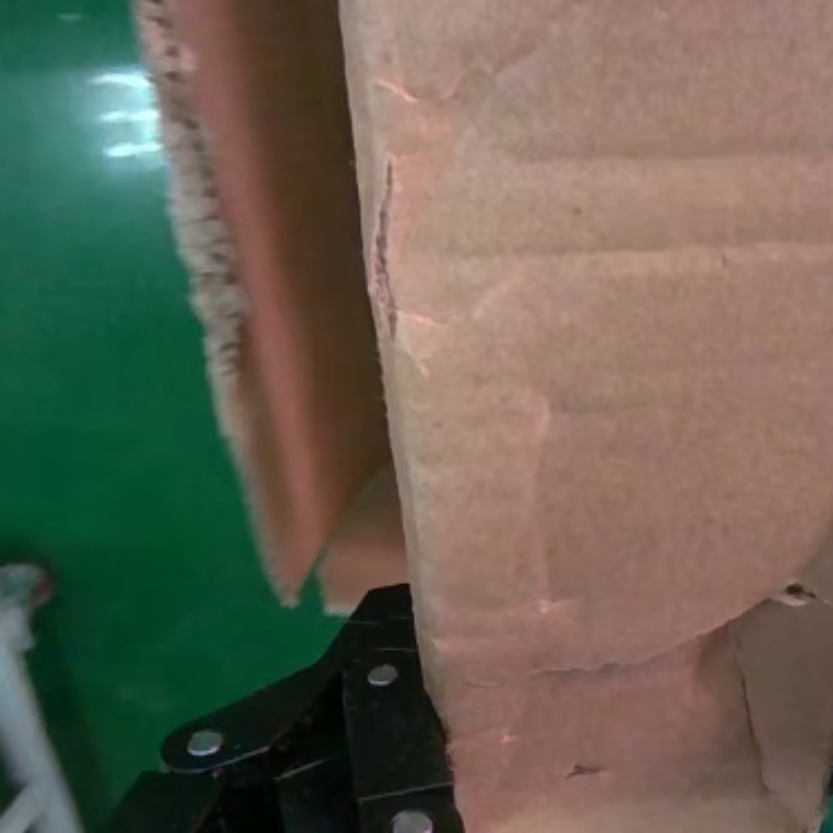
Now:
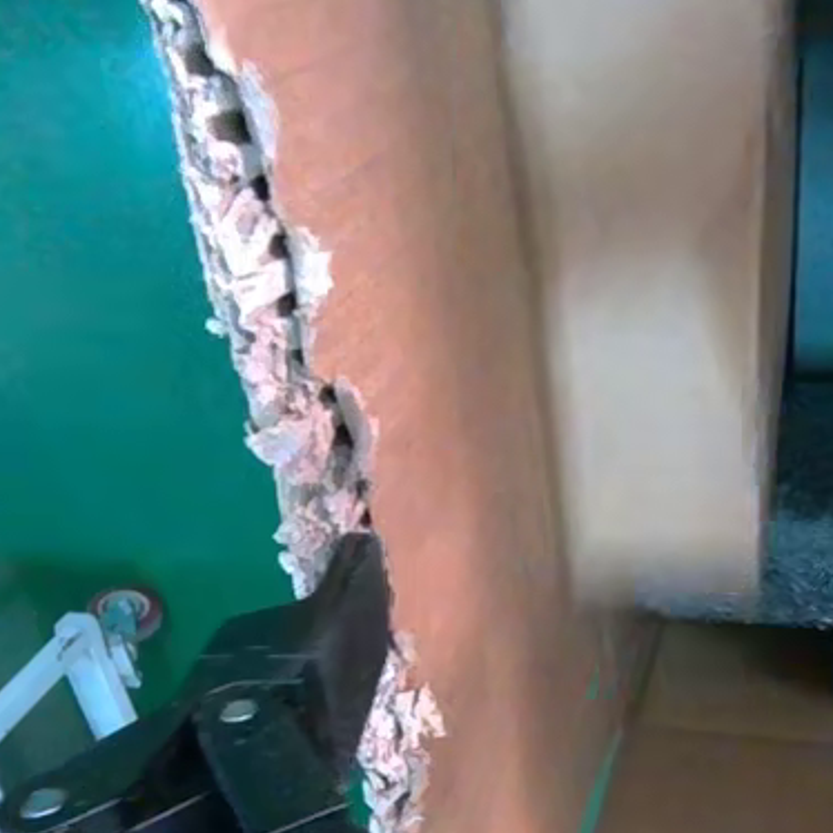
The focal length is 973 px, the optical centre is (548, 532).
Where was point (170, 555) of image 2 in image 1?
[60, 532]
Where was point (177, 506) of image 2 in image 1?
[68, 484]
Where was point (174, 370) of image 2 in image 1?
[71, 357]
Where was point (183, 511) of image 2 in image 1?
[74, 489]
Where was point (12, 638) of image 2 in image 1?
out of view
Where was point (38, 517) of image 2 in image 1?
out of view
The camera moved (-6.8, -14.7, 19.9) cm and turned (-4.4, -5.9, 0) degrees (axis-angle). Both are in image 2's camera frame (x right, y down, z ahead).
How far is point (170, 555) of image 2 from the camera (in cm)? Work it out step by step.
In image 1: (60, 532)
Lens distortion: small
Without the rotation = (60, 532) rotated by (4.4, 5.9, 0) degrees = (178, 459)
Parallax in y = 459 - 555 = -96 px
Pixels from centre = 459 - 532 = -73 px
Depth = (focal length * move down - pixels from centre * move ahead) / parallax = (973 * (-14.7) - (-73) * 19.9) / (-96) = (-14303.1 - (-1452.7)) / (-96) = -12850.4 / (-96) = 133.9 cm
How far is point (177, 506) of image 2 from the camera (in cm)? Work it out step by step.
In image 1: (68, 484)
Lens distortion: small
Without the rotation = (68, 484) rotated by (4.4, 5.9, 0) degrees = (184, 412)
Parallax in y = 412 - 506 = -94 px
Pixels from centre = 412 - 532 = -120 px
Depth = (focal length * move down - pixels from centre * move ahead) / parallax = (973 * (-14.7) - (-120) * 19.9) / (-94) = (-14303.1 - (-2388)) / (-94) = -11915.1 / (-94) = 126.8 cm
